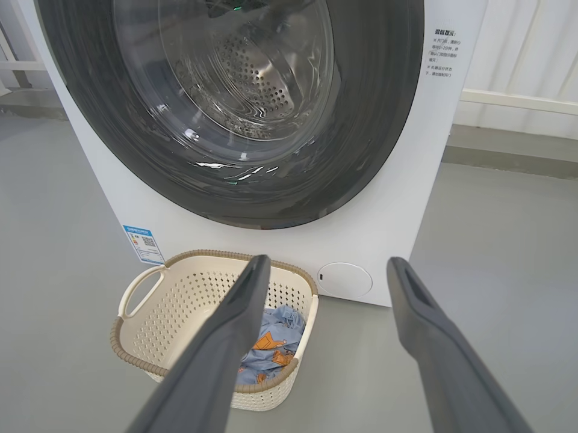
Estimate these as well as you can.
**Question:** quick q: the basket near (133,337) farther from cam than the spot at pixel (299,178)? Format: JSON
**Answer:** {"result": true}

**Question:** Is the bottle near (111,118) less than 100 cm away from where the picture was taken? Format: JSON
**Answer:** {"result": null}

